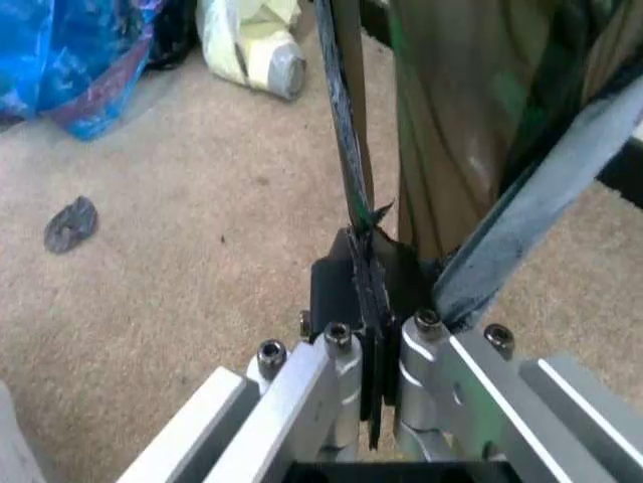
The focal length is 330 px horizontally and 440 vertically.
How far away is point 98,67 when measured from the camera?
50.2 centimetres

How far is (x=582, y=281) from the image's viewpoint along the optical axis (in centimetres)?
31.4

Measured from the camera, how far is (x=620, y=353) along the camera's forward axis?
0.926ft

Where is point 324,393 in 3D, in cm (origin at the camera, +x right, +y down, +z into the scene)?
(0.1, 2.6, 7.5)

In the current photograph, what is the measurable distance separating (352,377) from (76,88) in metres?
0.589

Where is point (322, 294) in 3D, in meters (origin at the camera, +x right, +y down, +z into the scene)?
(0.001, 0.012, 0.108)

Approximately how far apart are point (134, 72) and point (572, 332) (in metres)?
0.642

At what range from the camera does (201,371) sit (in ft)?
1.023

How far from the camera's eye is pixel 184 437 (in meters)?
0.062

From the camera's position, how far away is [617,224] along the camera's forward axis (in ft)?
1.107

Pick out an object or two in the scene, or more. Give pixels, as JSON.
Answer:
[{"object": "bag", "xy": [347, 141]}]

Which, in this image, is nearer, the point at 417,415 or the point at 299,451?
the point at 299,451

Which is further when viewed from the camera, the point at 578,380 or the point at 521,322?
the point at 521,322

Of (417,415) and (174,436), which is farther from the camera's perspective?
(417,415)

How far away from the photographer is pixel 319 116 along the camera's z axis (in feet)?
1.562

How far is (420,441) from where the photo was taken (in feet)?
0.302

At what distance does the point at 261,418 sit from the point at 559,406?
0.205 feet

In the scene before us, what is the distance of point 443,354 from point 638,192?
16.60 inches
